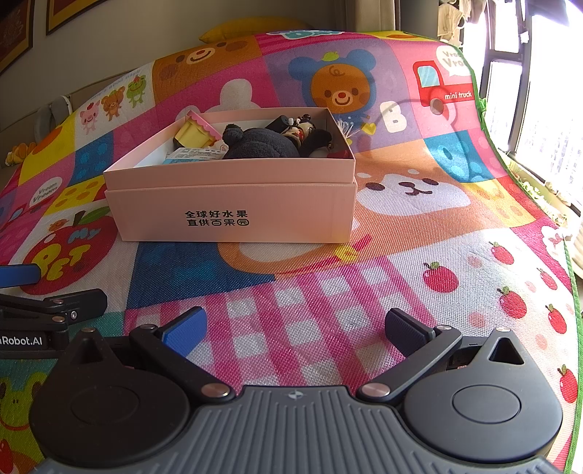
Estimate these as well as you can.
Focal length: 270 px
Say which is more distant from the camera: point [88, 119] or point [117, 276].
Point [88, 119].
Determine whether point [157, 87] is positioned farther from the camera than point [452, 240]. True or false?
True.
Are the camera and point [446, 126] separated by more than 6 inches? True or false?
True.
